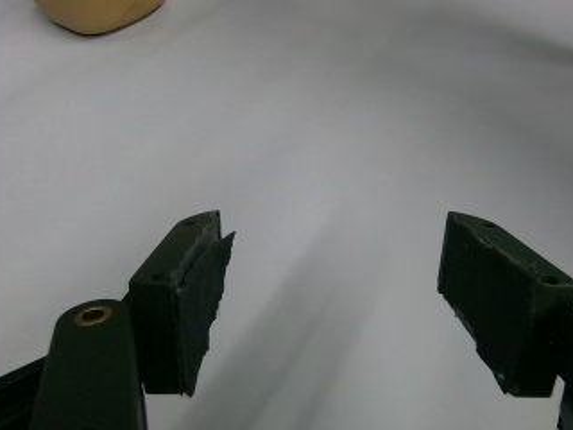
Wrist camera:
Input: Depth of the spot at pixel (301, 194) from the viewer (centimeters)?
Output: The depth is 21.0 cm.
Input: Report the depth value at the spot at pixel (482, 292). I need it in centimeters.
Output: Its depth is about 8.2 cm.
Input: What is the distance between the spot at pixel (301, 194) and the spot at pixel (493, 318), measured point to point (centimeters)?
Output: It's about 14.0 cm.
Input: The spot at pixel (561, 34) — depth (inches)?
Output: Around 12.9 in.
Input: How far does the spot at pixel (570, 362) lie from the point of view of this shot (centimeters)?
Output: It's 6.5 cm away.
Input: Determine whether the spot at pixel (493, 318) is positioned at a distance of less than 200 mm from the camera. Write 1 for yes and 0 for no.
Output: 1
